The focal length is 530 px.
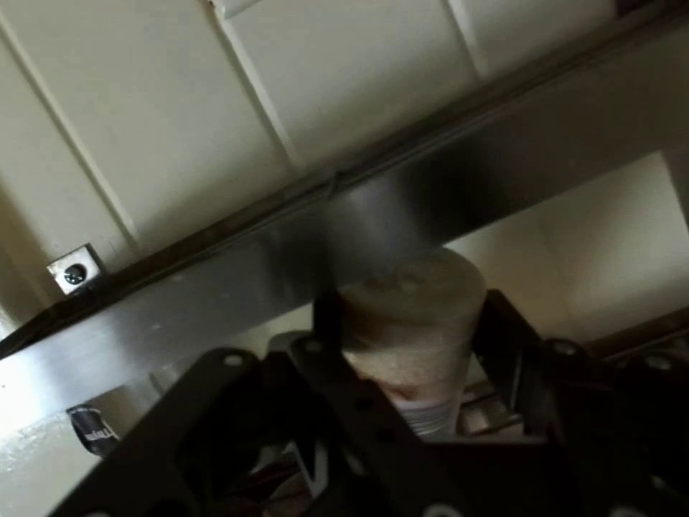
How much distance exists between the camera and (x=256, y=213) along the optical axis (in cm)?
21.7

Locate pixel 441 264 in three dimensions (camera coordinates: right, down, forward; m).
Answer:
(0.029, 0.002, 0.165)

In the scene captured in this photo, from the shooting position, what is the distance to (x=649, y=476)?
79 mm

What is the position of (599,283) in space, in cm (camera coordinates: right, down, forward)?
(11.0, 1.1, 23.7)

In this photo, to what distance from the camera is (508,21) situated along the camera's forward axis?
20.6cm

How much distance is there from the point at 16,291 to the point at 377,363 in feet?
0.611

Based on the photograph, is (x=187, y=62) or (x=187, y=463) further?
(x=187, y=62)

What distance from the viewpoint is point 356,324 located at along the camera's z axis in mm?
149

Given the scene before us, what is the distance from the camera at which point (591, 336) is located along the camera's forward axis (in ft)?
0.801

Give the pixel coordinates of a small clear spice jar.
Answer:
[419,344]

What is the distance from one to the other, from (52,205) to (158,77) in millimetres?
78

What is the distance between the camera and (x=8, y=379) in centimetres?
17.1

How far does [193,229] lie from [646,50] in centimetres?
17.7

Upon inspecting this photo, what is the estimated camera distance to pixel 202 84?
0.213 m

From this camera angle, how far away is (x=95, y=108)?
0.216 m

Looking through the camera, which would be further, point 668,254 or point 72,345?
point 668,254

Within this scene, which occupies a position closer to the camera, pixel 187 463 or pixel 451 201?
pixel 187 463

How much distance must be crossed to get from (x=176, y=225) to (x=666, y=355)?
0.616ft
